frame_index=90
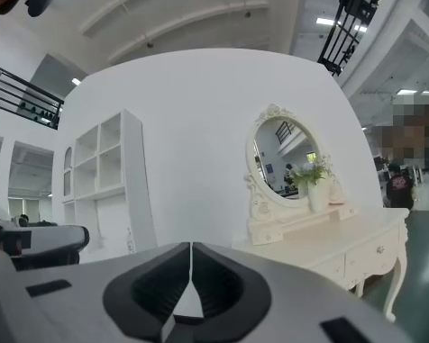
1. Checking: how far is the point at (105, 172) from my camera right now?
roughly 35.1 inches
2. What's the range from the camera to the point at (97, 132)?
roughly 38.4 inches
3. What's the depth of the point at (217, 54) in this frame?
roughly 45.4 inches
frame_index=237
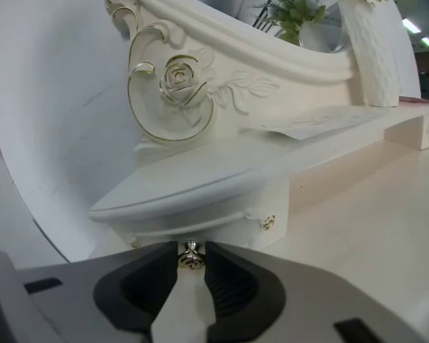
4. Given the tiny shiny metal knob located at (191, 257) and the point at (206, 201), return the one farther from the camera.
the tiny shiny metal knob located at (191, 257)
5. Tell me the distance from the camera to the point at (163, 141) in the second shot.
roughly 7.5 inches
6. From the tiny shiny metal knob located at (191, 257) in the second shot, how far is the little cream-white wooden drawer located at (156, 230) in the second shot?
roughly 1.5 inches
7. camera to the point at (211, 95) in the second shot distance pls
roughly 6.9 inches
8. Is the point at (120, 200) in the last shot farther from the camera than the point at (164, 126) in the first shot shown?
no
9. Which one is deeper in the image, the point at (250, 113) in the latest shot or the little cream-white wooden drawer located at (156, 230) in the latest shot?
the point at (250, 113) in the latest shot
